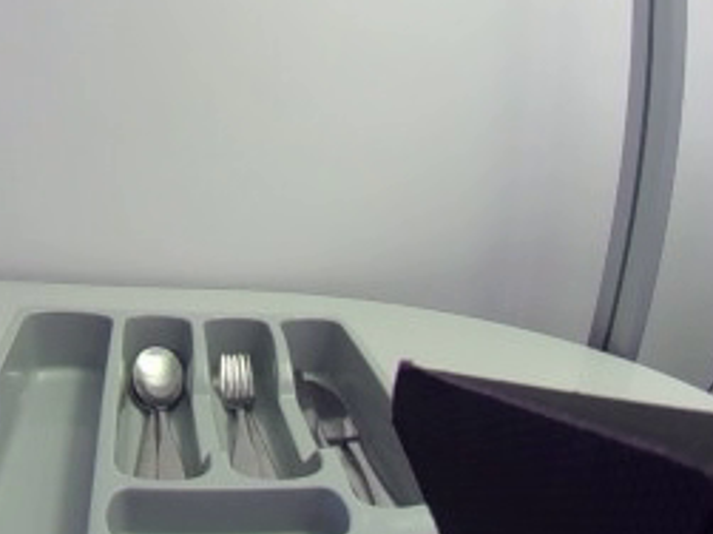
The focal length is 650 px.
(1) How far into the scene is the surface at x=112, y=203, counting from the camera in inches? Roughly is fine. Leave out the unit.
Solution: 29
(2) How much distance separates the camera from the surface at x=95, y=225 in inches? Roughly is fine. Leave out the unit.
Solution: 30
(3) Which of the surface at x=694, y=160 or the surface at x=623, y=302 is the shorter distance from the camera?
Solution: surface at x=623, y=302
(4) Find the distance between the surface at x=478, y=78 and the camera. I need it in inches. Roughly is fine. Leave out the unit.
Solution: 34
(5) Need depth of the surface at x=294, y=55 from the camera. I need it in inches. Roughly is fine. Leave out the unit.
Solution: 30
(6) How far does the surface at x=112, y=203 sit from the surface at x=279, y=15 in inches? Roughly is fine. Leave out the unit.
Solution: 12
